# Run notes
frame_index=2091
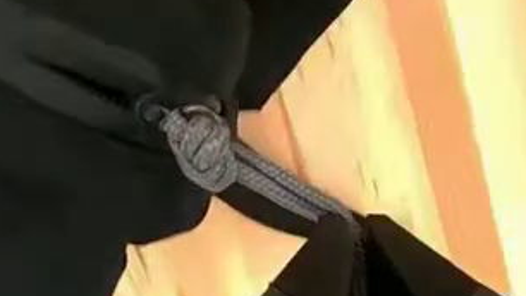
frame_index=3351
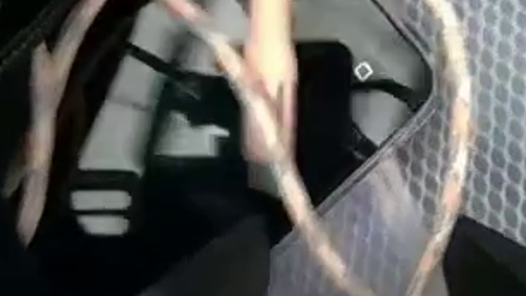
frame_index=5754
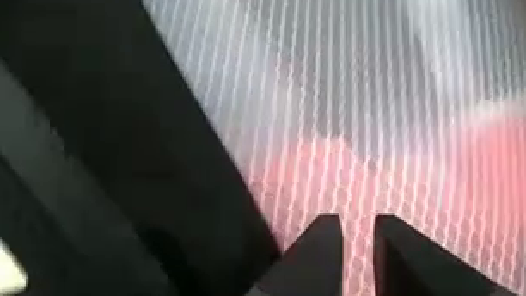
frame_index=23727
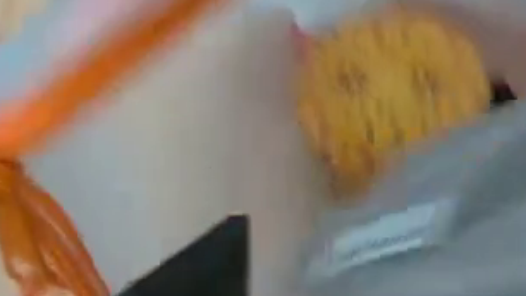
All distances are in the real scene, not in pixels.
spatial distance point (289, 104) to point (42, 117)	13.1 centimeters.
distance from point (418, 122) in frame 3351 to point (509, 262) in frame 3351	4.3 centimeters.
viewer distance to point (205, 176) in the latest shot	22.5 centimeters.
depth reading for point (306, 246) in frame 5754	8.9 centimeters.
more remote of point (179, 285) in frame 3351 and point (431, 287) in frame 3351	Point (431, 287) in frame 3351.
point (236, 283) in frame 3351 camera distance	8.1 centimeters.
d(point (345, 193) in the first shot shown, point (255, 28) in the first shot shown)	9.3 centimeters.
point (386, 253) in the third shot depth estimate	9.1 centimeters.
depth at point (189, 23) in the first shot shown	22.9 centimeters.
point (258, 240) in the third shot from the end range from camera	9.5 centimeters.
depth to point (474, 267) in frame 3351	8.8 centimeters.
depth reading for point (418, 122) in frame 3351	11.6 centimeters.
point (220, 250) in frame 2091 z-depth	27.2 centimeters.
